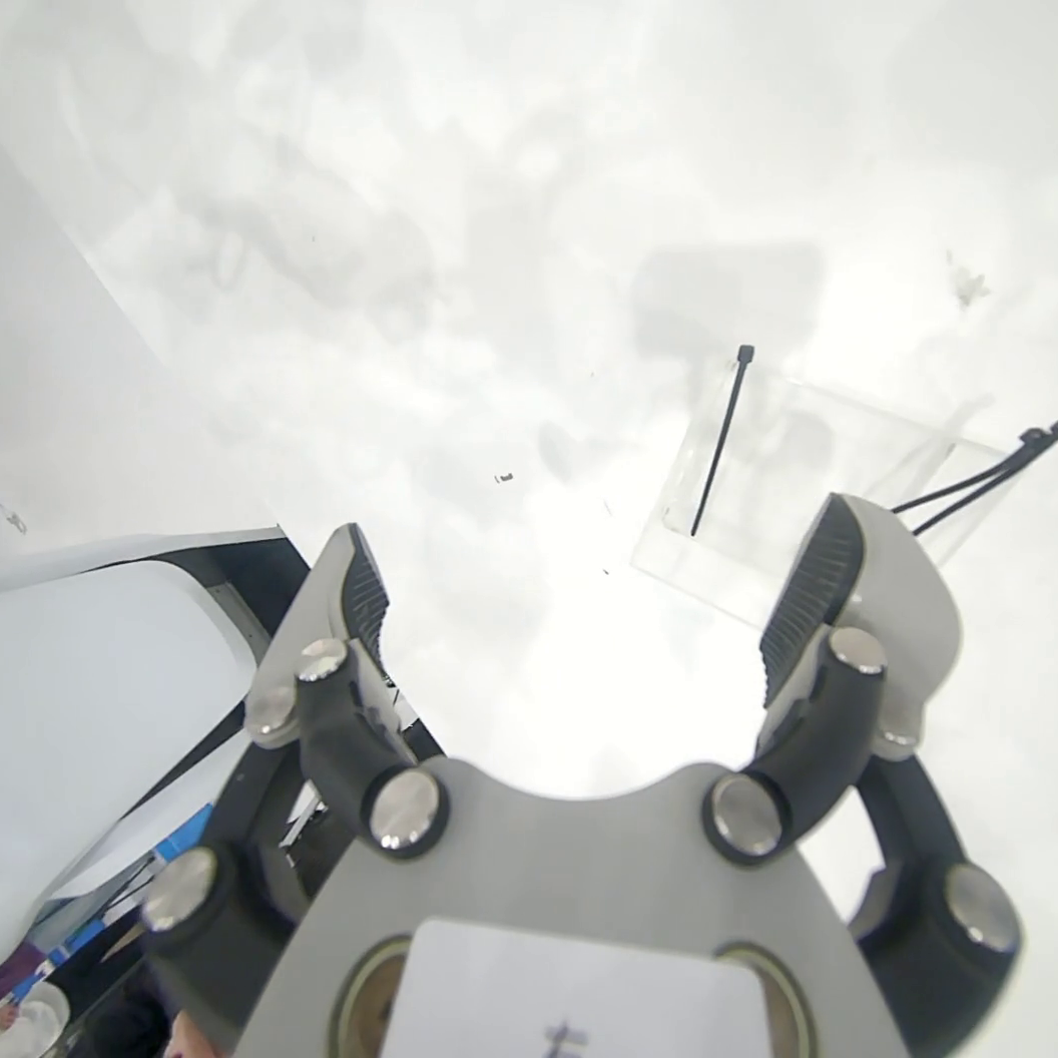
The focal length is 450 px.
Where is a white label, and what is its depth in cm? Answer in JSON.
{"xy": [481, 990], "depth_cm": 4.4}
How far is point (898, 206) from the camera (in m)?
0.148
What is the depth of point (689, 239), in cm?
17.4
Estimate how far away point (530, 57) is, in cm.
17.6
